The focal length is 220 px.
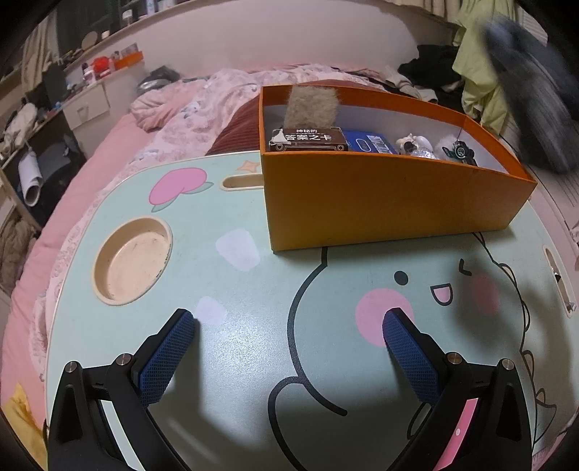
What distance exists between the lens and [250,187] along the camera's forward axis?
0.171 metres

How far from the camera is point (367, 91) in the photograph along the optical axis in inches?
6.06

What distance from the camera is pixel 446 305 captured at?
0.109 metres

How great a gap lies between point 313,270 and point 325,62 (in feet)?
4.243

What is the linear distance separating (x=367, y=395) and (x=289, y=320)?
0.184 ft

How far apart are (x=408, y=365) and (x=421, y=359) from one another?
11 millimetres

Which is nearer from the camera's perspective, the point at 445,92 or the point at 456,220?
the point at 456,220

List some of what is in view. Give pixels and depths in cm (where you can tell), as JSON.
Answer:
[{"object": "blue pack", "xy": [369, 142], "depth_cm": 17.1}, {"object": "pink duvet", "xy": [188, 116], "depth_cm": 48.6}, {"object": "orange box", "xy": [380, 203], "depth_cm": 10.9}, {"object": "toy car", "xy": [461, 150], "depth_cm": 15.2}, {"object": "brown card box", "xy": [308, 140]}, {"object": "mint cartoon lap table", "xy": [235, 348], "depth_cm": 10.1}]

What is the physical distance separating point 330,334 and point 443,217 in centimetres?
10.4

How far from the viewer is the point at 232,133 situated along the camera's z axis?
213 millimetres

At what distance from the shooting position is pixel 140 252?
14.0 cm

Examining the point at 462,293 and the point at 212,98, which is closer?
the point at 462,293

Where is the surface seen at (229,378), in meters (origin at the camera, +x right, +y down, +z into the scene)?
(-0.028, 0.064, 0.091)

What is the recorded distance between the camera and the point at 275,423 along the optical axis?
7.9 cm

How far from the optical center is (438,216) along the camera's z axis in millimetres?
120

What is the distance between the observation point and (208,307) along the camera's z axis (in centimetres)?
11.4

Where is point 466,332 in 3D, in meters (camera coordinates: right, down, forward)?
(0.110, 0.053, 0.097)

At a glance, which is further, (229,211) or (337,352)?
(229,211)
